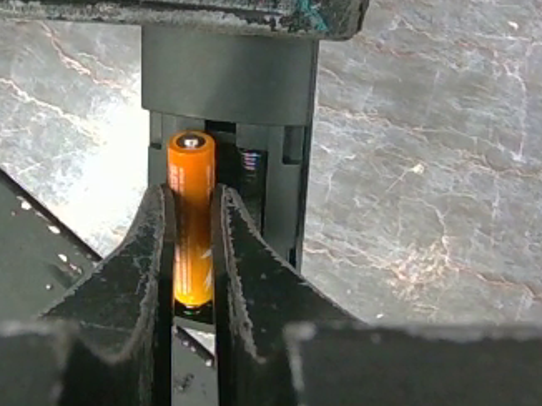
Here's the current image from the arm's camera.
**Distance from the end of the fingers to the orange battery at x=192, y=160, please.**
about 1.6 cm

